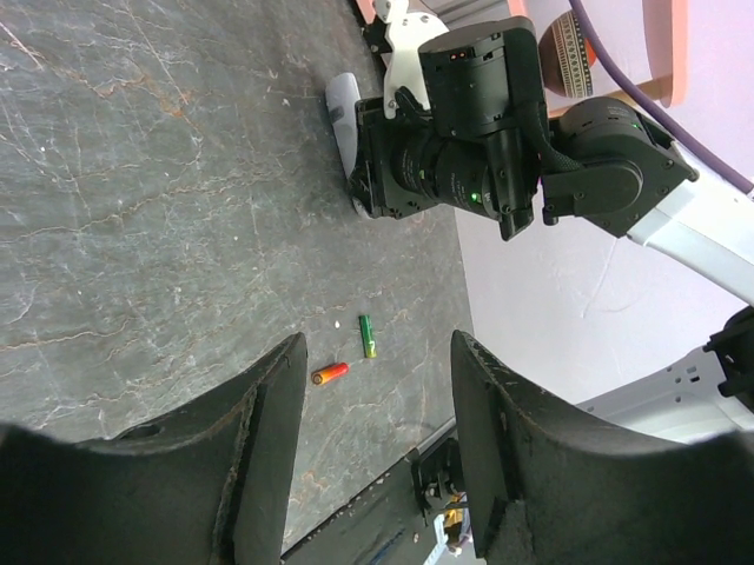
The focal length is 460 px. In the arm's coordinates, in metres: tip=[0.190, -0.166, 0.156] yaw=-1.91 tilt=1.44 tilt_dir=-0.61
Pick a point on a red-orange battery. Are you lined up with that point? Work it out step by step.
Red-orange battery: at (338, 370)
Spot straight below the gripper: (87, 386)
Gap right in the image ~ 0.203 m
Gap up in the image ~ 0.046 m
Image right, in the arm's axes = (cos(yaw), sin(yaw)) = (cos(-1.91), sin(-1.91)) = (-0.333, -0.943)
Image up, in the arm's axes = (-sin(yaw), cos(yaw)) = (0.943, -0.333)
Move = gap right * image right + gap up * image up = 0.203 * (-0.333, -0.943) + 0.046 * (0.943, -0.333) = (-0.024, -0.207) m
Goal = tip + move = (0.190, -0.166) + (-0.024, -0.207) = (0.166, -0.373) m
Distance to move = sqrt((-0.024)**2 + (-0.207)**2) = 0.208 m
Lined up (within 0.02 m)? 0.208 >= 0.02, so no
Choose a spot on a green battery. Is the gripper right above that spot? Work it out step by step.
Green battery: at (365, 323)
Spot straight below the gripper: (87, 386)
Gap right in the image ~ 0.254 m
Gap up in the image ~ 0.104 m
Image right, in the arm's axes = (cos(yaw), sin(yaw)) = (cos(-1.91), sin(-1.91)) = (-0.333, -0.943)
Image up, in the arm's axes = (-sin(yaw), cos(yaw)) = (0.943, -0.333)
Move = gap right * image right + gap up * image up = 0.254 * (-0.333, -0.943) + 0.104 * (0.943, -0.333) = (0.013, -0.274) m
Goal = tip + move = (0.190, -0.166) + (0.013, -0.274) = (0.203, -0.440) m
Distance to move = sqrt(0.013**2 + (-0.274)**2) = 0.274 m
Lined up (within 0.02 m)? 0.274 >= 0.02, so no
